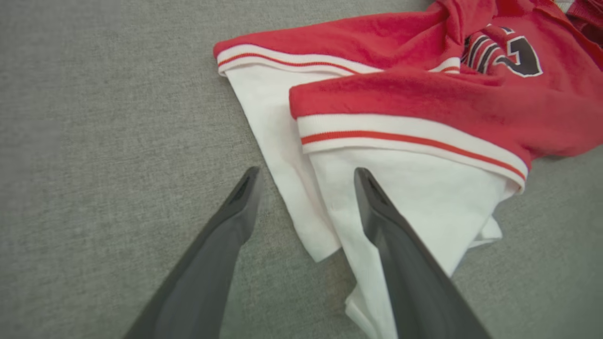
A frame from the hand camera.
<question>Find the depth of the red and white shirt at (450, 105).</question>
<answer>It's roughly 12.1 cm from the lens.</answer>
